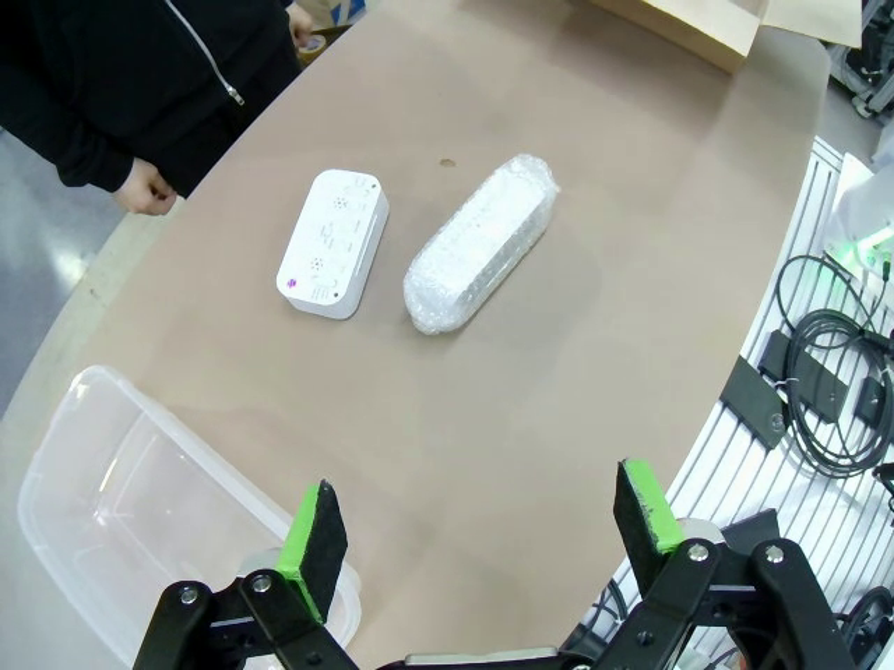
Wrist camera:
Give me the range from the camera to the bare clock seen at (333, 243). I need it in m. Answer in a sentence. The z-distance from the camera to the bare clock seen at (333, 243) is 0.445 meters.
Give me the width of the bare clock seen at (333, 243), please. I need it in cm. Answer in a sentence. For the bare clock seen at (333, 243), the width is 8.0 centimeters.
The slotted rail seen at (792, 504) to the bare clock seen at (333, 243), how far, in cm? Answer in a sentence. The vector from the slotted rail seen at (792, 504) to the bare clock seen at (333, 243) has a length of 64.4 centimeters.
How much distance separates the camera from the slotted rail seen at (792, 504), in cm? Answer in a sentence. The distance from the camera to the slotted rail seen at (792, 504) is 53.3 centimeters.
